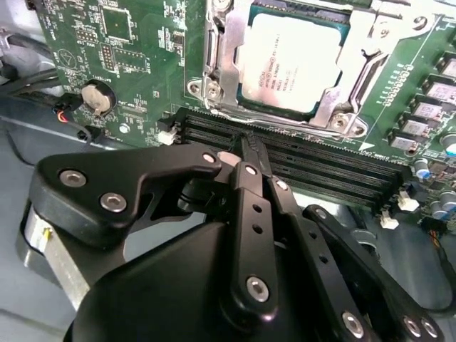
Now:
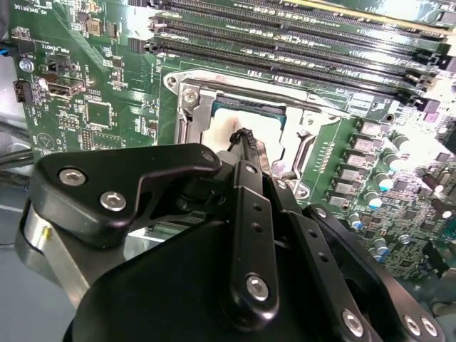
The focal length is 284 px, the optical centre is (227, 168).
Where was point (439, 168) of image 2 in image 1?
out of view
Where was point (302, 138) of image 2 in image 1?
[368, 58]
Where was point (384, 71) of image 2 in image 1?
out of view
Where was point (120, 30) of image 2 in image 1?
out of view
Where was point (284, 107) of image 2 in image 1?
[349, 12]
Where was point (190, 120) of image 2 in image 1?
[222, 31]
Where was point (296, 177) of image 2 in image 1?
[352, 110]
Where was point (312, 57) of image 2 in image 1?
out of view
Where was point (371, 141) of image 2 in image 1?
out of view
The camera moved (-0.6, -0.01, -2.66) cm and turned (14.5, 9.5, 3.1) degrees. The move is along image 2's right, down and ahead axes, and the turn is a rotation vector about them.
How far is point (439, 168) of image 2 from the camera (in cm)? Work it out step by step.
Same point in image 1: out of view, so can't triangulate
Estimated depth ~ 17.4 cm
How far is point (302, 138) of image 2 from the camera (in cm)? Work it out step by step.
Same point in image 1: (368, 58)
Lens distortion: small
Without the rotation = (368, 58) rotated by (-14.5, -9.5, -3.1) degrees = (303, 134)
Shift in y = 134 - 138 = -4 px, too small to triangulate
Estimated depth ~ 16.8 cm
